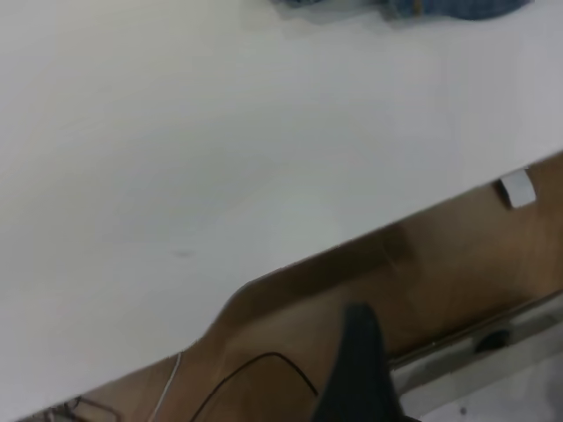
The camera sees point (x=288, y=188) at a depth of 40.1 centimetres.
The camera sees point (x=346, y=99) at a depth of 41.2 centimetres.
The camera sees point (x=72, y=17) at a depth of 45.9 centimetres.
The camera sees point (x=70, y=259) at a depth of 40.5 centimetres.
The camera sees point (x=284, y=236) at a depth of 39.3 centimetres.
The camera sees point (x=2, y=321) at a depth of 39.9 centimetres.
